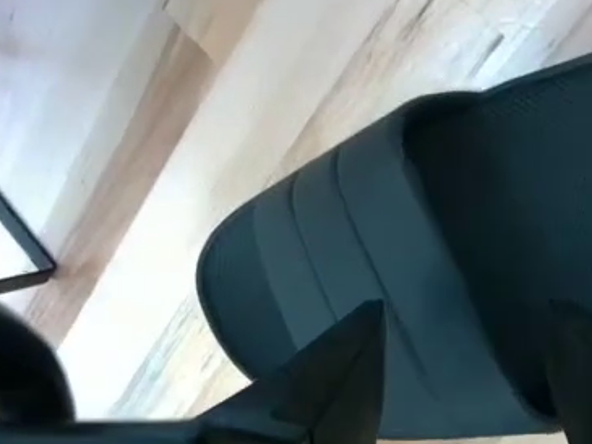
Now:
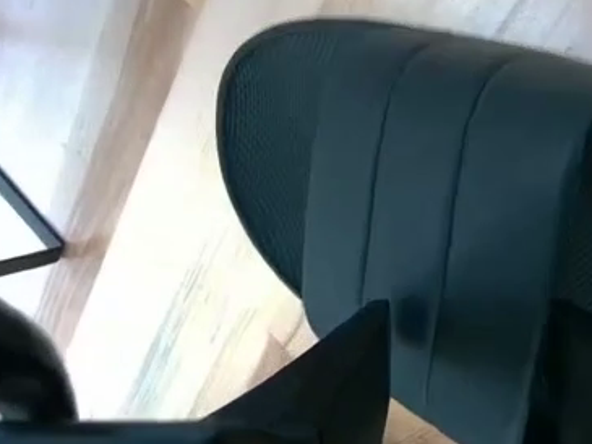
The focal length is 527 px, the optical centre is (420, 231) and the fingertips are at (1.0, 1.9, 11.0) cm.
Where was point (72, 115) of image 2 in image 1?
[79, 145]
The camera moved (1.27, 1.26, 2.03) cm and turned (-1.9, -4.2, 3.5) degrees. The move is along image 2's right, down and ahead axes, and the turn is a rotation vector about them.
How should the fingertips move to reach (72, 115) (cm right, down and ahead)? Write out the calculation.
Same point in image 1: (79, 145)
Lens distortion: small
Corrected for the turn = (79, 145) rotated by (1.9, 4.2, -3.5) degrees = (125, 150)
Disparity in x = 125 - 72 = 53 px
Pixels from centre = 125 - 420 = -295 px
Depth = (focal length * move right - pixels from centre * move ahead) / disparity = (527 * 1.27 - (-295) * 2.03) / 53 = (669.29 - (-598.85)) / 53 = 1268.14 / 53 = 23.9 cm
Right of the camera ≈ -16.0 cm
Down from the camera ≈ -5.4 cm
From the fingertips = (right, down, depth) - fingertips = (-16.0, -5.4, 23.9) - (1.0, 1.9, 11.0) = (-17.0, -7.3, 12.9) cm
Between the fingers? no
